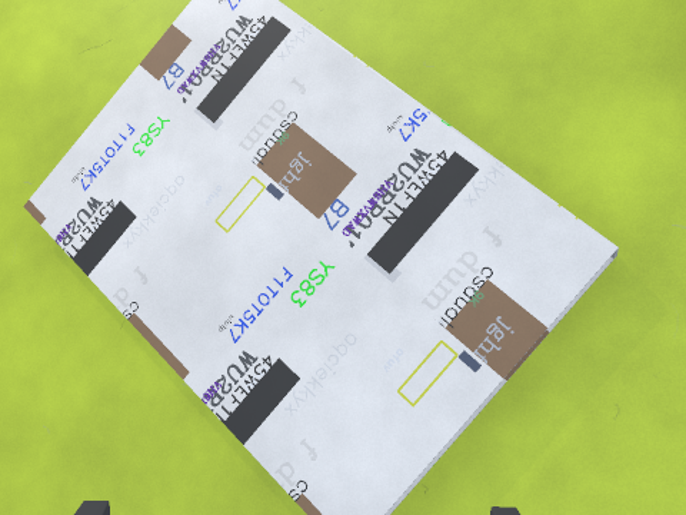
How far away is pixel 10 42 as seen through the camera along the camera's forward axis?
1.412ft

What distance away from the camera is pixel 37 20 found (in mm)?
428

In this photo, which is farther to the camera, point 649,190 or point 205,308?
point 205,308

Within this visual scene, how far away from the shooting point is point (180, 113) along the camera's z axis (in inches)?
14.41

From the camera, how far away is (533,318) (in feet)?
0.974

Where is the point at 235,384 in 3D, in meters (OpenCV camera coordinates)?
(-0.047, 0.055, 0.328)

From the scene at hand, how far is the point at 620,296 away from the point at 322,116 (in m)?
0.149

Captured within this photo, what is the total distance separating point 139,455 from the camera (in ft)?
1.156

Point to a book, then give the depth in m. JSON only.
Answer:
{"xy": [313, 251], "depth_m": 0.330}

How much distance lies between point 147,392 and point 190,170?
0.107 m

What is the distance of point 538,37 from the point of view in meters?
0.337

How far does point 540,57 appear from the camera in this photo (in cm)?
33.5

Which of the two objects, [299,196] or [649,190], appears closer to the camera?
[649,190]

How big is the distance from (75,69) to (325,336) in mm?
216

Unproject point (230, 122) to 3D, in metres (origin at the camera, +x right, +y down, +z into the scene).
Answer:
(-0.053, -0.064, 0.356)

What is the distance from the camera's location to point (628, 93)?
32.0 centimetres

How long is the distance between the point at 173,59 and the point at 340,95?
9.2 cm
